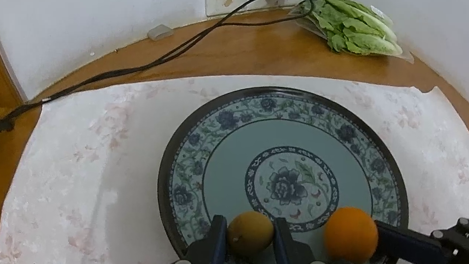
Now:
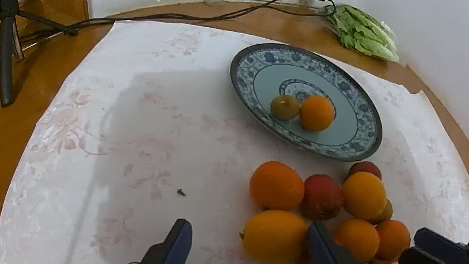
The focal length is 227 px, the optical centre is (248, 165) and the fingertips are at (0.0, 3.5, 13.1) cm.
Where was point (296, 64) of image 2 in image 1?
[270, 115]
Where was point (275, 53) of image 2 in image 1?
[234, 108]
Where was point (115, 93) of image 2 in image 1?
[41, 239]
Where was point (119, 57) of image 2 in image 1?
[41, 171]
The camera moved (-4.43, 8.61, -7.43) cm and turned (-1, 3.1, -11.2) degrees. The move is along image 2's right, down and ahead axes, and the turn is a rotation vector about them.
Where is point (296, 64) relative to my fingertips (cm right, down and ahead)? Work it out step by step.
Same point in image 1: (270, 115)
Lens distortion: too large to triangulate
Estimated depth ≈ 26.1 cm
Right of the camera ≈ 6.1 cm
Down from the camera ≈ -12.8 cm
From the fingertips = (right, down, depth) − fingertips = (6.1, -12.8, 26.1) − (0.0, 3.5, 13.1) = (6.1, -16.3, 13.0) cm
Between the fingers? no
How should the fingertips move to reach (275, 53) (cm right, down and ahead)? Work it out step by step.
Same point in image 1: (234, 108)
Lens distortion: too large to triangulate
Estimated depth ≈ 25.2 cm
Right of the camera ≈ 3.3 cm
Down from the camera ≈ -13.7 cm
From the fingertips = (right, down, depth) − fingertips = (3.3, -13.7, 25.2) − (0.0, 3.5, 13.1) = (3.3, -17.2, 12.1) cm
Between the fingers? no
